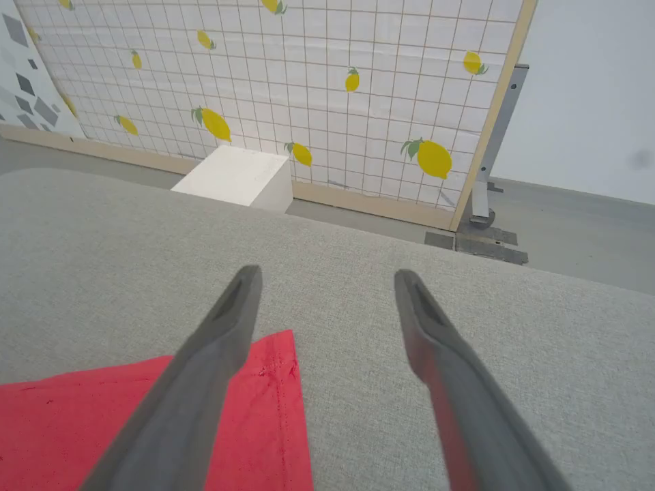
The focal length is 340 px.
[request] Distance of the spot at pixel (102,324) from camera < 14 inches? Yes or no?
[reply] yes
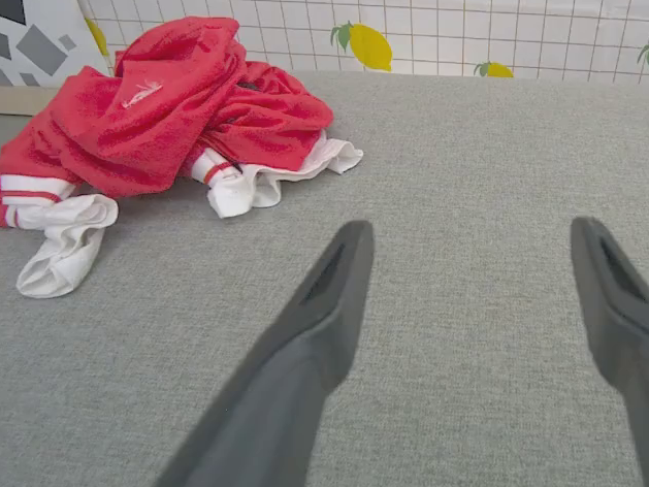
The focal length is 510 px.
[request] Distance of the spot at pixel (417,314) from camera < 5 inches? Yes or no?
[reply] no
